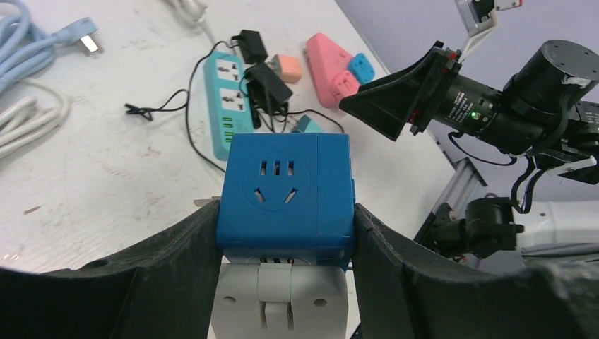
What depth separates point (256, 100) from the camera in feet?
1.536

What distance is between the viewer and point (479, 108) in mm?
322

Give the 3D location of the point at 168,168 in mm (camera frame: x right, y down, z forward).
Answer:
(-157, -6, 370)

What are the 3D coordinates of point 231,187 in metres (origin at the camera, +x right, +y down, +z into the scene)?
(-0.029, 0.006, 0.135)

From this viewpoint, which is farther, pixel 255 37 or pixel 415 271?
pixel 255 37

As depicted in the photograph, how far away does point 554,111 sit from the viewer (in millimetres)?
285

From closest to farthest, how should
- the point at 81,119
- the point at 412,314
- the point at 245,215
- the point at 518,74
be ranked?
the point at 412,314 < the point at 245,215 < the point at 518,74 < the point at 81,119

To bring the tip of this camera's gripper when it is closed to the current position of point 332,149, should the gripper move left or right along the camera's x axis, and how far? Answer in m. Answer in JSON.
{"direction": "right", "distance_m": 0.021}

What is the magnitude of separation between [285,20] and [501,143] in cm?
45.6

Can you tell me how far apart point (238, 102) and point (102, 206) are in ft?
0.693

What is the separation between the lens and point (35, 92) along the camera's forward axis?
32.0cm

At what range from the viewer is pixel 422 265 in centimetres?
7.4

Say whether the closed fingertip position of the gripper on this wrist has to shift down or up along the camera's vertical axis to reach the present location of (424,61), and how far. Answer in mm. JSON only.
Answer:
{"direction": "up", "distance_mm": 124}

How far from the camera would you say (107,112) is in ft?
1.165

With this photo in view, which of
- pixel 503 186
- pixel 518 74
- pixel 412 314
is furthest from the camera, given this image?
pixel 503 186

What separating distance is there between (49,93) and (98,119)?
52mm

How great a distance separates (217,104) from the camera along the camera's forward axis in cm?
40.6

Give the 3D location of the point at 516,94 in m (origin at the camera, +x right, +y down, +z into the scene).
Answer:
(0.215, -0.077, 0.297)

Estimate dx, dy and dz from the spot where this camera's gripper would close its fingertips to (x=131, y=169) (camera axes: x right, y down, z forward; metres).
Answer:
(-0.184, -0.021, 0.197)

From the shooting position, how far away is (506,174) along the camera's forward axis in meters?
0.753

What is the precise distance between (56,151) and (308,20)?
52.3cm

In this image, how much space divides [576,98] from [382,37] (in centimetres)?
57.3

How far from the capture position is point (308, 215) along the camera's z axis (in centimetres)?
12.7

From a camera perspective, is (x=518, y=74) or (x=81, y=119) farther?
(x=81, y=119)

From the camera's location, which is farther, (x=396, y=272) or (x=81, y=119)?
(x=81, y=119)

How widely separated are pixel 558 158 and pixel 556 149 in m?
0.011

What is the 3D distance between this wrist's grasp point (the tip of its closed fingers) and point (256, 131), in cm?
32.7
